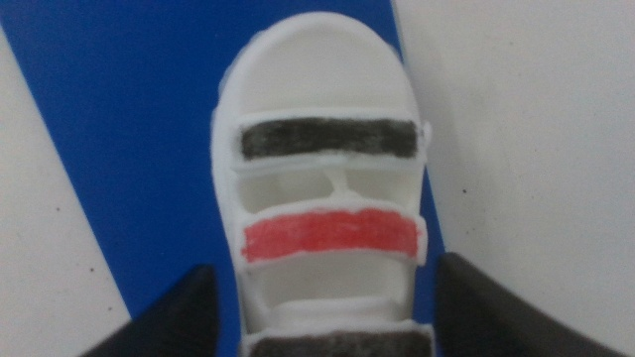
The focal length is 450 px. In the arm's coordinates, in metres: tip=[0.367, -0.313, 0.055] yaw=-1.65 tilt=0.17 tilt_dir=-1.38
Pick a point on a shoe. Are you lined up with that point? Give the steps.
Shoe: pixel (322, 198)
Where the gripper would land: (332, 295)
Error right in the image ≈ -0.002 m
Error up in the image ≈ 0.028 m
Image right, in the arm's axes = (cos(yaw), sin(yaw)) = (cos(-1.65), sin(-1.65)) = (-0.079, -0.997)
Image up, in the arm's axes = (-sin(yaw), cos(yaw)) = (0.997, -0.079)
Move = error right * image right + error up * image up = -0.002 * (-0.079, -0.997) + 0.028 * (0.997, -0.079) = (0.028, 0.000) m
Goal = tip + move = (0.367, -0.313) + (0.028, 0.000) = (0.395, -0.313) m
Distance to move = sqrt(0.028^2 + 0.000^2) = 0.028 m
Lined up (within 0.02 m)? 0.028 >= 0.02, so no
